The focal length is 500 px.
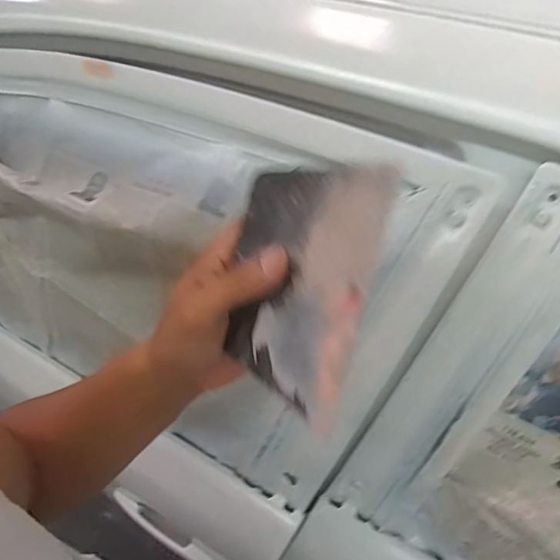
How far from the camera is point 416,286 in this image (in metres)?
0.36

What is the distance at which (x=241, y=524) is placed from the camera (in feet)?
1.97

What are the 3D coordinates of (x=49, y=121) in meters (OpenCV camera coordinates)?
(-0.227, -0.157, 0.494)

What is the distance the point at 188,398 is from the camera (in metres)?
0.36

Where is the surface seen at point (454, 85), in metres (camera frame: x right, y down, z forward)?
(0.154, -0.171, 0.444)

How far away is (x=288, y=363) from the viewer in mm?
287

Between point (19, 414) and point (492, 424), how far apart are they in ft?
1.30

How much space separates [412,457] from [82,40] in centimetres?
49.8

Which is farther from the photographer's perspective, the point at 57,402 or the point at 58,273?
the point at 58,273

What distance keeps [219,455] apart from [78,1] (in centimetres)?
51.6

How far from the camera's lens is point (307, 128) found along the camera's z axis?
14.75 inches

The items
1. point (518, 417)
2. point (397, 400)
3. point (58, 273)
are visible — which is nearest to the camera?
point (518, 417)

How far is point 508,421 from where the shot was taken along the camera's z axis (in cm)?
40.3

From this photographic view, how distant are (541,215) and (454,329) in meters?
0.10

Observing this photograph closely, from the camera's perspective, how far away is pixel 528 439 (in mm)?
400

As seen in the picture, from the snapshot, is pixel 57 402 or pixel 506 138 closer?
pixel 506 138

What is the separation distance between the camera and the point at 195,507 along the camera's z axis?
0.65 metres

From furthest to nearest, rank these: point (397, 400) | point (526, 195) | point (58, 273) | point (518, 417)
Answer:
point (58, 273)
point (397, 400)
point (518, 417)
point (526, 195)

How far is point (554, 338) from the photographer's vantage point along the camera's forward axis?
36.0cm

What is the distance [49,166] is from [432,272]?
0.37m

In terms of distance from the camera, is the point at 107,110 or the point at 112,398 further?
the point at 107,110

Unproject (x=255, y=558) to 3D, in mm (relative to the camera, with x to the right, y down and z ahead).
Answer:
(-30, 337, 604)

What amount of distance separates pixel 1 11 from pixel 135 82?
25.9cm
